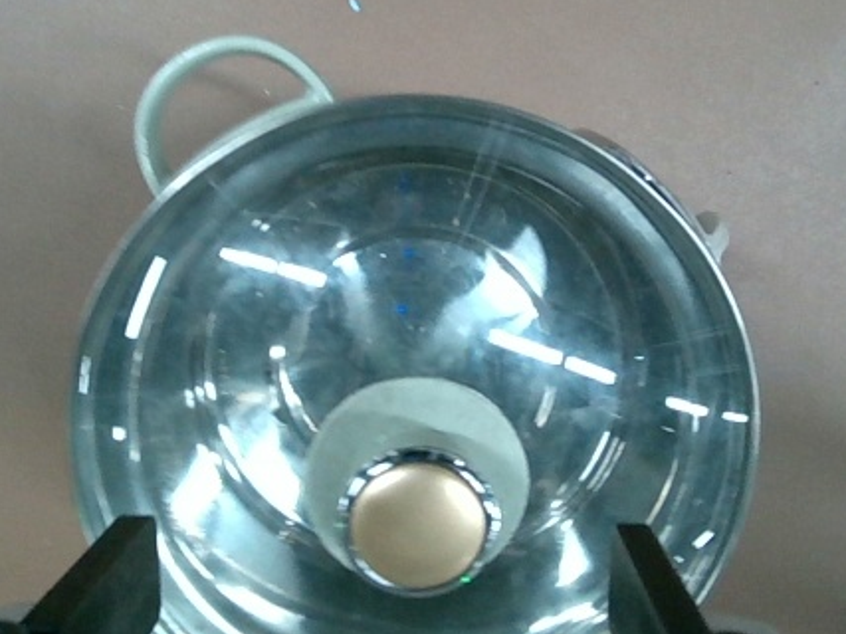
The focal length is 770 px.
[request] Judging by the camera image, is 'the gripper is not to the left of the pale loop handle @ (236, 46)' false or true?
[reply] True.
[request] In the camera's view, shifting the gripper which way, right or left, would widen the sideways gap to the pale loop handle?
[reply] Right.
